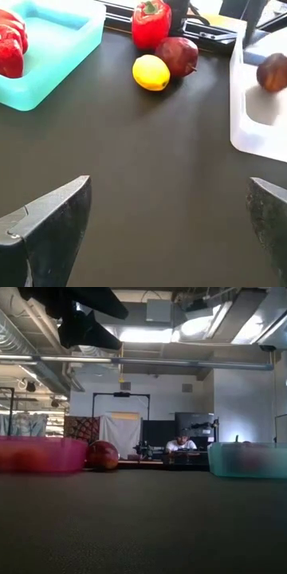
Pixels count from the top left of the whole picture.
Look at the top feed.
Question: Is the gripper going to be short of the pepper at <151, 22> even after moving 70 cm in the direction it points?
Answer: No

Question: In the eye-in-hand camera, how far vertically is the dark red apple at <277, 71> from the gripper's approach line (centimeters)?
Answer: up by 2.5

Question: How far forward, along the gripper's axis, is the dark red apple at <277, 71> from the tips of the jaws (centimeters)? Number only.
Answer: 34.4

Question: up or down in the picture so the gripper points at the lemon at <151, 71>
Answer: up

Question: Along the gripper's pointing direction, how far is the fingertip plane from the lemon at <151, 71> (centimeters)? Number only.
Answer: 32.9

